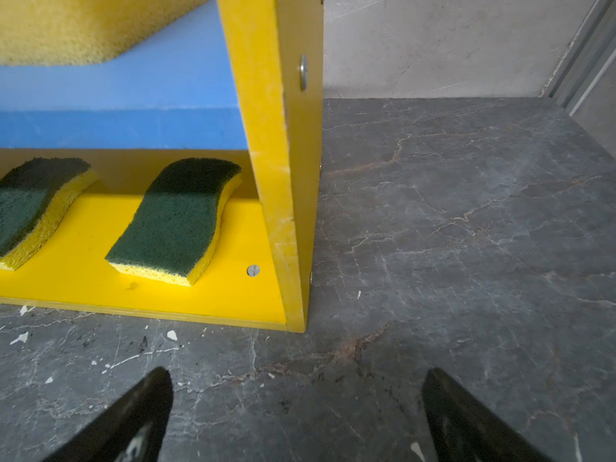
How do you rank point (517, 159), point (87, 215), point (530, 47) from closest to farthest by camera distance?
point (87, 215) < point (517, 159) < point (530, 47)

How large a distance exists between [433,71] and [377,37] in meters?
0.10

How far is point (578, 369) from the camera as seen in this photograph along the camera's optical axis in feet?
0.52

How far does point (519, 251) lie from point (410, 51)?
29.9 cm

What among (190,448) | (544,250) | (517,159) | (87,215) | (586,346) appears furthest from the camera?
(517,159)

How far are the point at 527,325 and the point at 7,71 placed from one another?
0.29m

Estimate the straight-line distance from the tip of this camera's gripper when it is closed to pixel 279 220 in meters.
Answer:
0.06

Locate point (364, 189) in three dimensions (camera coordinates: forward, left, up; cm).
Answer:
(26.1, -5.5, 3.8)

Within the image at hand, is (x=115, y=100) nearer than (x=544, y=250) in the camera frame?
Yes

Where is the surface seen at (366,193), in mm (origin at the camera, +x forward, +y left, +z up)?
(258, -57, 35)

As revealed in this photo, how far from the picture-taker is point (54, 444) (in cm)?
14.0

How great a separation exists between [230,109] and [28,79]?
0.08m

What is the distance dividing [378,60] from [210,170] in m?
0.30

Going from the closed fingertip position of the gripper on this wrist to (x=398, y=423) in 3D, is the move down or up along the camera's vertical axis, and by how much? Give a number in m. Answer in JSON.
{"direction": "down", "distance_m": 0.049}

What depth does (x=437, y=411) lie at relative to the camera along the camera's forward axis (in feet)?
0.29

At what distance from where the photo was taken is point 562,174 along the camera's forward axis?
26.4cm

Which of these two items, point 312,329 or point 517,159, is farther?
point 517,159

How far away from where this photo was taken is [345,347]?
0.554 feet

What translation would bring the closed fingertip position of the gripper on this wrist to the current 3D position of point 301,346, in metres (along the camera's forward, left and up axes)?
(0.076, 0.000, -0.021)

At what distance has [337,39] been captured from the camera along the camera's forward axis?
14.36 inches

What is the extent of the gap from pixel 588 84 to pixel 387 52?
264mm

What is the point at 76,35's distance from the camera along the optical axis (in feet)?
0.28

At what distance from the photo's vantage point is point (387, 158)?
0.29m

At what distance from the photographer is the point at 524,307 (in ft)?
0.60

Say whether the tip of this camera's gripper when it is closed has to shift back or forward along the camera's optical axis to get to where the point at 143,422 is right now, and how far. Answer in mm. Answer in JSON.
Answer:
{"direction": "back", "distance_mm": 24}

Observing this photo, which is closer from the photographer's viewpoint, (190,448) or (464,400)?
(464,400)

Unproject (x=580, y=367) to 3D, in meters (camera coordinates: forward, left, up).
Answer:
(0.159, -0.161, -0.075)
